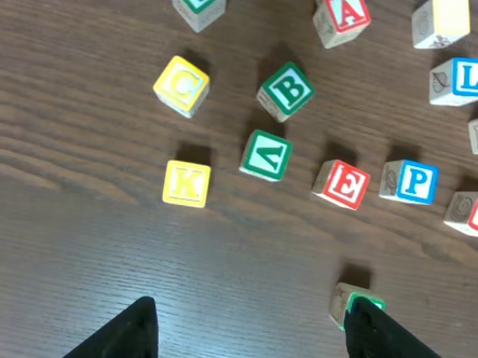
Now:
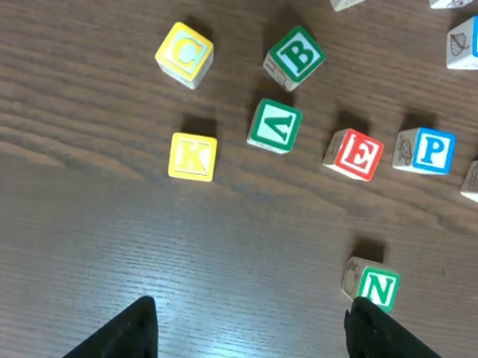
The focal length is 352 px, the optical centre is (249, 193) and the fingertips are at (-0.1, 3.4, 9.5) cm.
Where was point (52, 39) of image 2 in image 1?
[55, 67]
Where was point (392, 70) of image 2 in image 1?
[378, 105]
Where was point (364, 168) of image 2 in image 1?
[351, 198]
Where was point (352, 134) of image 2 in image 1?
[339, 164]
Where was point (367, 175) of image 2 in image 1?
[354, 204]
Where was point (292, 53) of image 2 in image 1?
[284, 87]
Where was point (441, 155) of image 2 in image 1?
[425, 186]
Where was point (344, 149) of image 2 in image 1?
[332, 179]
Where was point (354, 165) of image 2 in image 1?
[341, 194]
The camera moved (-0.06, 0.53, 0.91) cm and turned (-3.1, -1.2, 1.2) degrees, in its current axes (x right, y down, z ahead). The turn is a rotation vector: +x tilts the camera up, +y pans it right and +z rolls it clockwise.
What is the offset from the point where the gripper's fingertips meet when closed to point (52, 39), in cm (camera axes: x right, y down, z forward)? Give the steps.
In image 1: (55, 67)
Lens distortion: small
Corrected for the turn = (55, 67) rotated by (3.1, 1.2, -1.2) degrees = (58, 51)
Parallax in y = 51 - 39 = 12 px
Pixels from centre = 51 - 193 = -142 px
Depth = (focal length * move down - pixels from centre * move ahead) / parallax = (352 * 0.53 - (-142) * 0.91) / 12 = (186.56 - (-129.22)) / 12 = 315.78 / 12 = 26.3 cm
Right of the camera ~ -14.9 cm
Down from the camera ~ -11.7 cm
From the fingertips = (right, down, depth) - fingertips = (-14.9, -11.7, 26.3) - (-0.1, 3.4, 9.5) = (-14.8, -15.1, 16.8) cm
Would closing now pinch that exact spot? no
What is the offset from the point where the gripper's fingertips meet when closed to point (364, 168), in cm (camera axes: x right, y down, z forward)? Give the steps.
In image 1: (351, 198)
Lens distortion: small
Corrected for the turn = (351, 198) rotated by (3.1, 1.2, -1.2) degrees = (359, 177)
Parallax in y = 177 - 168 = 9 px, too small to triangulate
Depth ~ 25.2 cm
Right of the camera = (x - centre x) * depth / focal length = (364 - 249) * 25.2 / 352 = 8.2 cm
Down from the camera = (y - centre y) * depth / focal length = (168 - 193) * 25.2 / 352 = -1.8 cm
From the fingertips = (right, down, depth) - fingertips = (8.2, -1.8, 25.2) - (-0.1, 3.4, 9.5) = (8.3, -5.2, 15.7) cm
Would closing now pinch that exact spot? no
